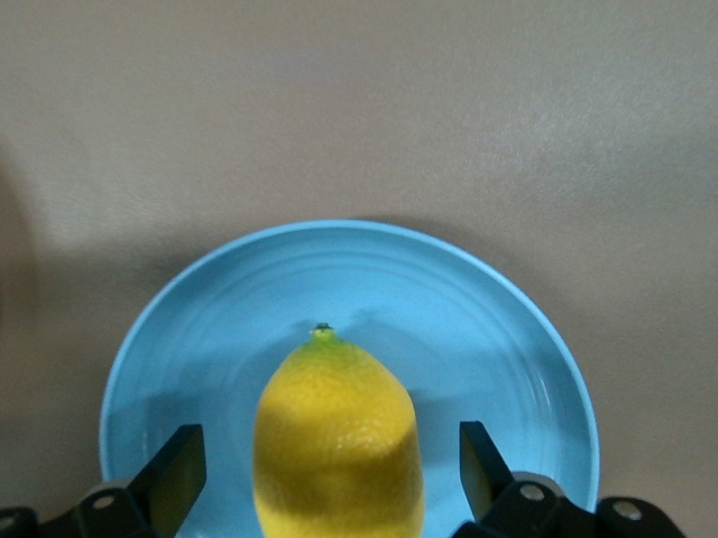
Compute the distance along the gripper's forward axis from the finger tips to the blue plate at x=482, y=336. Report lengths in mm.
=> 12 mm.
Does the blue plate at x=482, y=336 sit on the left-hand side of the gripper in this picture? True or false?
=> False.
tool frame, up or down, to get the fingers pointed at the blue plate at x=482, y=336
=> Up.
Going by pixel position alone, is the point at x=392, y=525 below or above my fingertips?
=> Below.
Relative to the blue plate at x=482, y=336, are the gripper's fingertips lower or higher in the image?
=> Lower.
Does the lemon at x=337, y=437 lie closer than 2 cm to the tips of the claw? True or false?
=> False.
